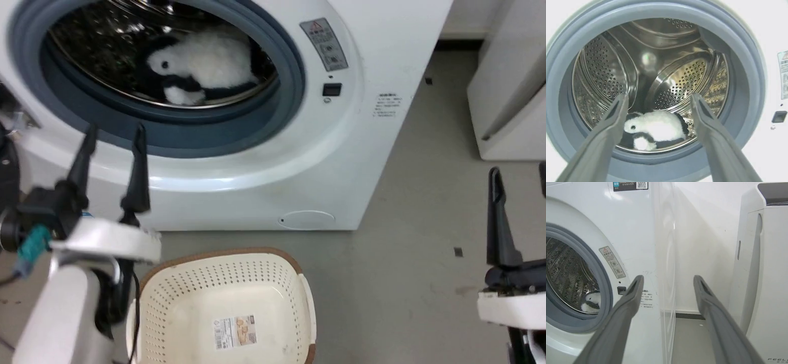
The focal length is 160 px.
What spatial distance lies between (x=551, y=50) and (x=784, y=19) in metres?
0.297

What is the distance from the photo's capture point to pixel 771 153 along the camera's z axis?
11.87 inches

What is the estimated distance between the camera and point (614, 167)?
30.6 cm

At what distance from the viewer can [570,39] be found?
7.07 inches

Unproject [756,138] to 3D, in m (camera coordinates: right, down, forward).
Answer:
(0.162, 0.086, 0.287)

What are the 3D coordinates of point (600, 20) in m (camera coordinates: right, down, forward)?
(-0.077, -0.080, 0.175)

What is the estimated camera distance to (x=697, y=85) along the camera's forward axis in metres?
0.667

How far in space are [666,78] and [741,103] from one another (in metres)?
0.393

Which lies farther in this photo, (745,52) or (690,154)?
(690,154)

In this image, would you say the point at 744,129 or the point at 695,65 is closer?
the point at 744,129

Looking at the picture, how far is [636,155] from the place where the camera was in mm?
367

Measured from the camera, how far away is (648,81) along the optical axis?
62.7cm

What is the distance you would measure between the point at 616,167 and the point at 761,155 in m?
0.284

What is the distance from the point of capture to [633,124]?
1.436 feet

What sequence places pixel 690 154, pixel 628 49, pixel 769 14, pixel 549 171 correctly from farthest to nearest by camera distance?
1. pixel 628 49
2. pixel 690 154
3. pixel 549 171
4. pixel 769 14

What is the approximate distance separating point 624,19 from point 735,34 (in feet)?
0.451

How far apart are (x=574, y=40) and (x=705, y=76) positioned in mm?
546

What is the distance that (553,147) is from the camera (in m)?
0.241

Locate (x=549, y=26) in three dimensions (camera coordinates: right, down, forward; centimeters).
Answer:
(-13.6, -7.4, 17.4)

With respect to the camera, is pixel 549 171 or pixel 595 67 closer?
pixel 549 171

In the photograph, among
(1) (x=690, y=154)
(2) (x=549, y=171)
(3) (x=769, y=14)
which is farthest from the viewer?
(1) (x=690, y=154)

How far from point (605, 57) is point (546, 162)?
15.94 inches

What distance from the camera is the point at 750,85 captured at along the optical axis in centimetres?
23.5
